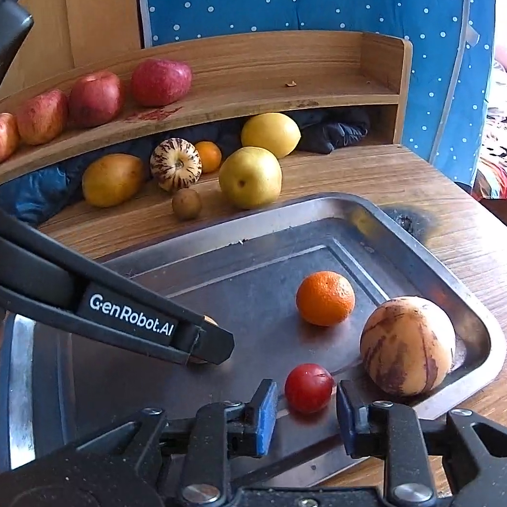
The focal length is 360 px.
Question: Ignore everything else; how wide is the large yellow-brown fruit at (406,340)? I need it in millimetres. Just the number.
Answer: 48

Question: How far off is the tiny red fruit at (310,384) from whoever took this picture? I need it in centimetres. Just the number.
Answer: 17.3

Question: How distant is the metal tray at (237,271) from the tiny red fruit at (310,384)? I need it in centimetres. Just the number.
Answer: 11.3

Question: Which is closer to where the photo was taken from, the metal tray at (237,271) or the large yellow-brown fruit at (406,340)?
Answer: large yellow-brown fruit

